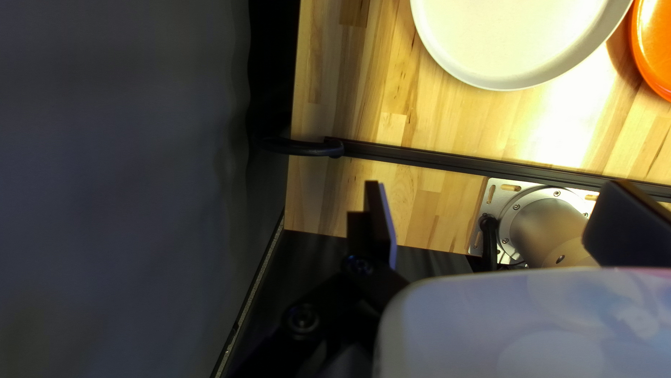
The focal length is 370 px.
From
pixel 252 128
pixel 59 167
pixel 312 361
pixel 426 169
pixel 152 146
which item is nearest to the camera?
pixel 312 361

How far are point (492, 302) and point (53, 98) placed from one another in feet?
0.997

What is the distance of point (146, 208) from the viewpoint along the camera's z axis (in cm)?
38.2

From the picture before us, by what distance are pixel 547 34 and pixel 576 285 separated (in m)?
0.475

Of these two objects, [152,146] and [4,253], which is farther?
[152,146]

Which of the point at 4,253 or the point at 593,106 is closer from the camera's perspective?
the point at 4,253

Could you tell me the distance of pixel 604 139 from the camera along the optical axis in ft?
1.612

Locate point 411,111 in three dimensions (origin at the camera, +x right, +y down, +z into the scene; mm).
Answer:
(104, -113, 494)

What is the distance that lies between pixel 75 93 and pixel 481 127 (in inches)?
17.65

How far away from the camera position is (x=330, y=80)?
1.594ft

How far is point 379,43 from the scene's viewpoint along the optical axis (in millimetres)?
464

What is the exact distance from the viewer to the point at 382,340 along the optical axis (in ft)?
0.233

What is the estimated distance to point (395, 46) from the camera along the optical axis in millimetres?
464

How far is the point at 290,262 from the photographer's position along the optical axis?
0.744m

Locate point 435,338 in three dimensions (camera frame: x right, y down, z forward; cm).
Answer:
(1.8, 2.6, 6.6)

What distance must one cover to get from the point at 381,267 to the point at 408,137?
0.429 metres

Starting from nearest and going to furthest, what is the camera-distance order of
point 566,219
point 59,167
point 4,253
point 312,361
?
1. point 312,361
2. point 4,253
3. point 59,167
4. point 566,219

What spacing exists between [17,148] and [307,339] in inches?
10.03

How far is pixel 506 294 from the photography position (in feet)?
0.240

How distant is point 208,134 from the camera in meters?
0.487

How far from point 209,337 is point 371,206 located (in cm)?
58.3

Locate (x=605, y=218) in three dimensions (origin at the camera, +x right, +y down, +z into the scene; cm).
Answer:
(10.2, 0.8, 13.9)

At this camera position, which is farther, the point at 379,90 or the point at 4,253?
the point at 379,90
